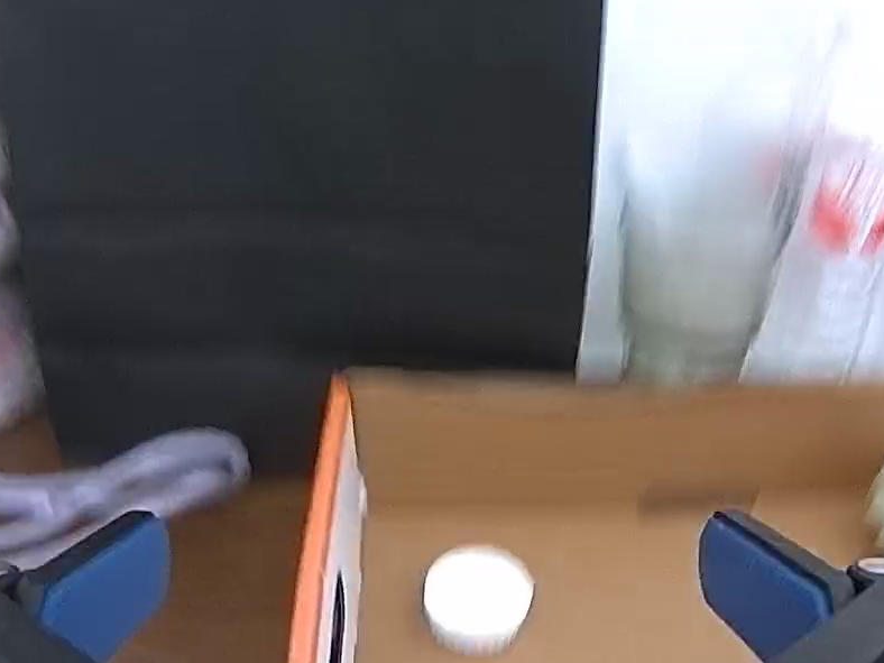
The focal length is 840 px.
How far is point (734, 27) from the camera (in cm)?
39.9
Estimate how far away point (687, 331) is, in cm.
42.2
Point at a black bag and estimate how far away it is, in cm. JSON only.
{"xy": [298, 44], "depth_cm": 31.2}
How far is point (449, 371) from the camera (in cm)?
37.0
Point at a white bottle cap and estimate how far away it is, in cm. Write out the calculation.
Location: (479, 590)
Edge pixels: (423, 600), (532, 600)
Span in pixels = 532 - 423 = 109 px
Actual span ≈ 4.2 cm
Depth = focal length · actual span / span in pixels = 840 · 4.2 / 109 = 32.4 cm
